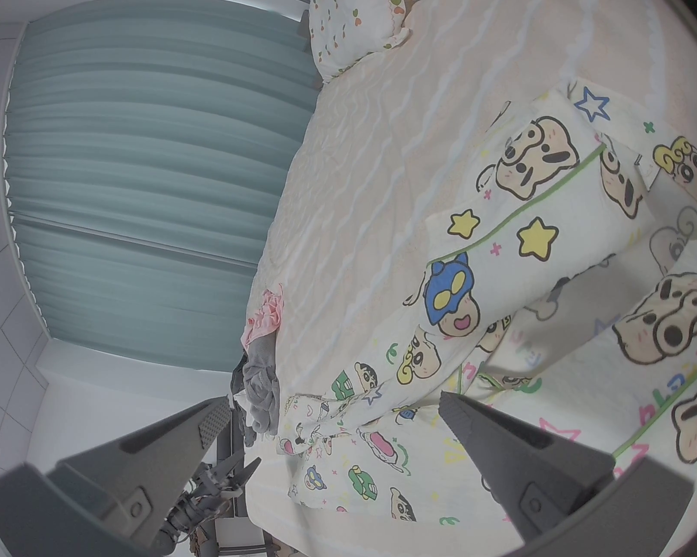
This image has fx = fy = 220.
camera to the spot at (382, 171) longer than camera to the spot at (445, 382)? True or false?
true
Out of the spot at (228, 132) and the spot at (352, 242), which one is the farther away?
Probably the spot at (228, 132).
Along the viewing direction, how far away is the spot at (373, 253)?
I'd estimate 287 millimeters.
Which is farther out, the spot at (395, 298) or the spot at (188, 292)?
The spot at (188, 292).
